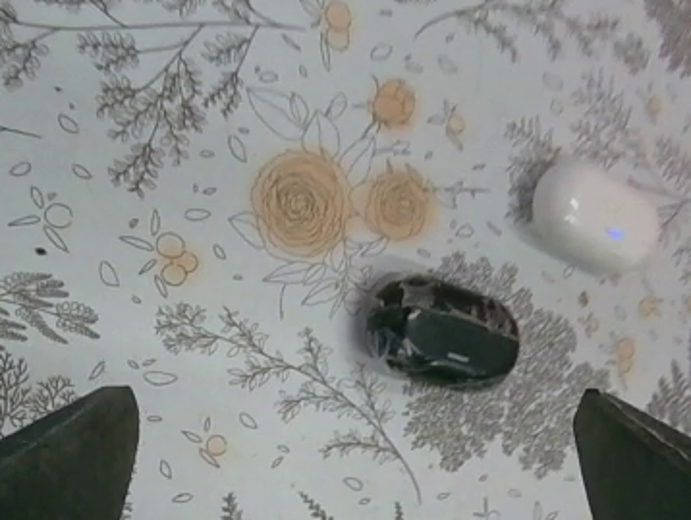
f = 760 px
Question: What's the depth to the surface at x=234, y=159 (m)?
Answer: 0.271 metres.

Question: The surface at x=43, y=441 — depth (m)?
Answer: About 0.111 metres.

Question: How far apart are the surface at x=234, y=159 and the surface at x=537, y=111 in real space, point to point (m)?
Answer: approx 0.141 metres

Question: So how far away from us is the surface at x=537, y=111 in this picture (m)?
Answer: Close to 0.333 metres.

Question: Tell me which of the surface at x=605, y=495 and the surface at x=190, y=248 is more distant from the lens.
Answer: The surface at x=190, y=248 is the more distant one.

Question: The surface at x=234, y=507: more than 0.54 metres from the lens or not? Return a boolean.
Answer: false

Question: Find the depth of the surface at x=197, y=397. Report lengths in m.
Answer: Approximately 0.264 metres.

